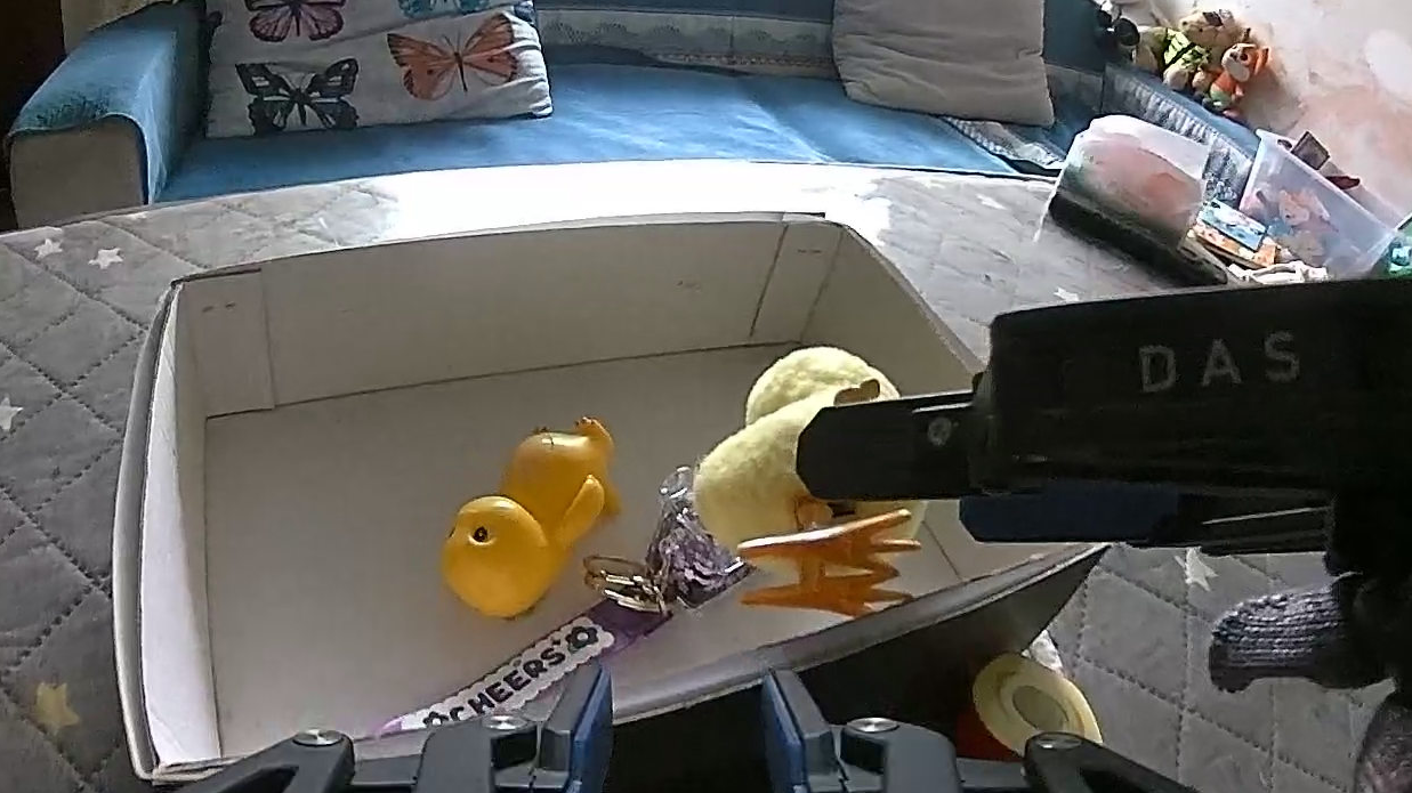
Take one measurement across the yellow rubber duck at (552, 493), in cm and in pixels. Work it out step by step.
True size ≈ 7.3 cm
Endpoints: (461, 599), (608, 430)
Apparent size = √((608 - 461)² + (599 - 430)²) = 224 px
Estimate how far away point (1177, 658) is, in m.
0.304
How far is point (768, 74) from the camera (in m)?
1.766
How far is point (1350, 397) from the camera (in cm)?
7.4
